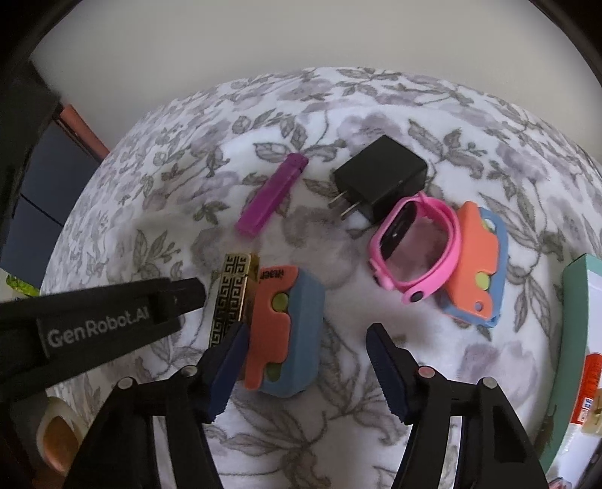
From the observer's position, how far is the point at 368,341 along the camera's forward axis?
11.2 centimetres

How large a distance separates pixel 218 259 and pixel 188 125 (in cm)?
29.0

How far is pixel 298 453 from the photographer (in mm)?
102

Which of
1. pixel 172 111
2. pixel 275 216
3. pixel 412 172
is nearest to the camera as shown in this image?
pixel 412 172

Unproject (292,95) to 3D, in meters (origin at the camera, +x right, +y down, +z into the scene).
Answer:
(-0.017, -0.222, 0.244)

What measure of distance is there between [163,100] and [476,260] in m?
0.768

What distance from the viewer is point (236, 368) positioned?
9.3 cm

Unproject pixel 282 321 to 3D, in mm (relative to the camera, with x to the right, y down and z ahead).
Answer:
(-11, 28, 114)

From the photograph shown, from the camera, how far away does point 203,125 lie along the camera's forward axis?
0.274 meters

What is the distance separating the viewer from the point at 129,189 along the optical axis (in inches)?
10.59

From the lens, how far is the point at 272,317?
116 mm

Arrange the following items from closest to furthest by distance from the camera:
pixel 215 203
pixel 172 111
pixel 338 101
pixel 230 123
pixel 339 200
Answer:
pixel 339 200, pixel 215 203, pixel 338 101, pixel 230 123, pixel 172 111

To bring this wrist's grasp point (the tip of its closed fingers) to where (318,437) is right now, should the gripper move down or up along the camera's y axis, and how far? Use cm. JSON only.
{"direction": "down", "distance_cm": 6.1}

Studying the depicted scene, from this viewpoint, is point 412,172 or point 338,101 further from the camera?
point 338,101

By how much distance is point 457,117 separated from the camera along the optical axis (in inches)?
6.54

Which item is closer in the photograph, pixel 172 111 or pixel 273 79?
pixel 273 79

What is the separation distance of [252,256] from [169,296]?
82mm

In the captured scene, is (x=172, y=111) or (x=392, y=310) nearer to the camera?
(x=392, y=310)

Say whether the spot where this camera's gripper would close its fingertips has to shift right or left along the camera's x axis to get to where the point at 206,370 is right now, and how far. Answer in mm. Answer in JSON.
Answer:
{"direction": "left", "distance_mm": 38}

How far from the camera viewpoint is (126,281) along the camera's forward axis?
0.620 ft

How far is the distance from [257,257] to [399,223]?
93 millimetres

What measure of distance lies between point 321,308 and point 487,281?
96 mm

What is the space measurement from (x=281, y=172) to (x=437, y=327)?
156 millimetres

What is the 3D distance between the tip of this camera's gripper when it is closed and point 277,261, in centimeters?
5.0

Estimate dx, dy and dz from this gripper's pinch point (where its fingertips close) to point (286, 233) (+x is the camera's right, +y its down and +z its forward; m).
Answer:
(-0.014, -0.059, 0.032)

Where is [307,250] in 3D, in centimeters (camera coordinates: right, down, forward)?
(0.2, -1.0, 15.2)

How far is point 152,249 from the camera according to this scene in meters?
0.194
